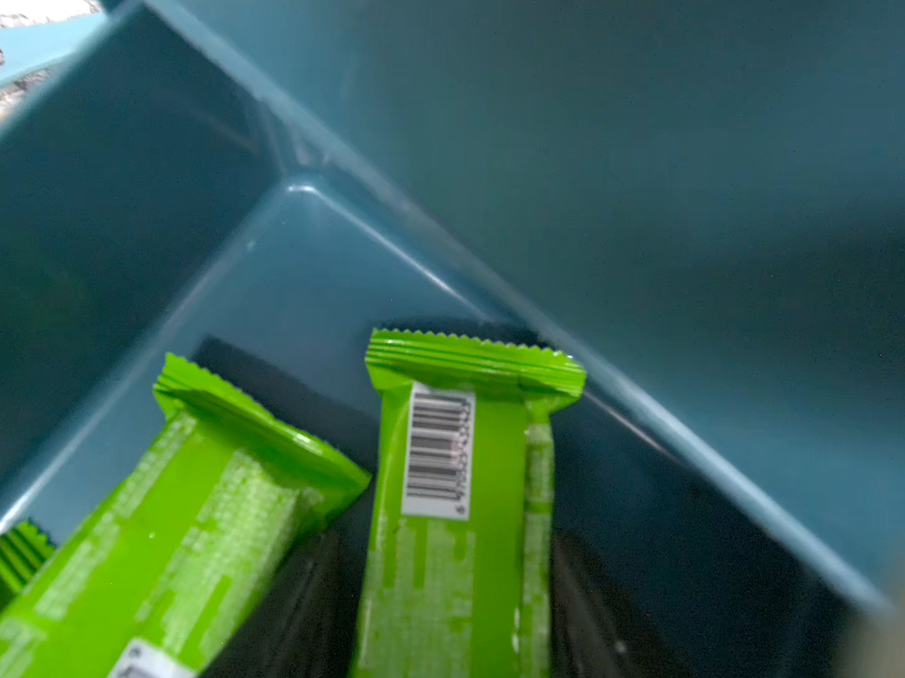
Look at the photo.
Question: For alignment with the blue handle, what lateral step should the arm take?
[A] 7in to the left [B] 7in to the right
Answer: A

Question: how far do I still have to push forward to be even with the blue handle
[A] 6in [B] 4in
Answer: A

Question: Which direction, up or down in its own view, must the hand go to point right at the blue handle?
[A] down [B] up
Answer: B

